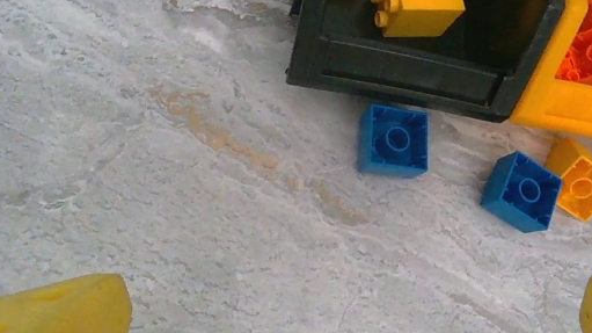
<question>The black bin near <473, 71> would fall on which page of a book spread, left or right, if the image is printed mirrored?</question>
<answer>left</answer>
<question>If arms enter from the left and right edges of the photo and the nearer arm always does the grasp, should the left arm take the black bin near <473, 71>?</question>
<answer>no</answer>
